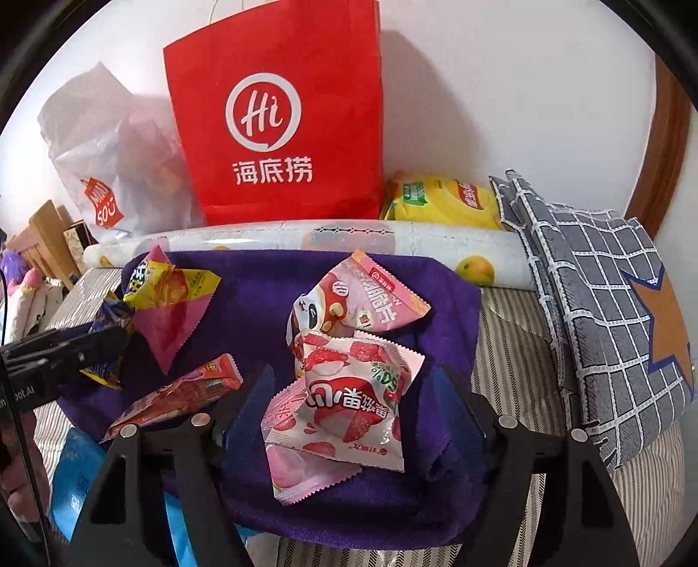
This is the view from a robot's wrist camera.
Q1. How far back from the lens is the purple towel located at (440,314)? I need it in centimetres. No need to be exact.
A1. About 18 centimetres.

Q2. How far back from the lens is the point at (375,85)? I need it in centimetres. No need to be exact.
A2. About 17 centimetres.

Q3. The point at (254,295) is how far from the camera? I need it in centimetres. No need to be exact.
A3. I'd estimate 23 centimetres.

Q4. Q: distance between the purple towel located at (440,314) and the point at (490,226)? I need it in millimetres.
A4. 156 millimetres

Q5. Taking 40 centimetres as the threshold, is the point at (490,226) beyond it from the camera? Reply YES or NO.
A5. NO

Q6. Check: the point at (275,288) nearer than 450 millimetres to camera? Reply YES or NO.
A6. YES

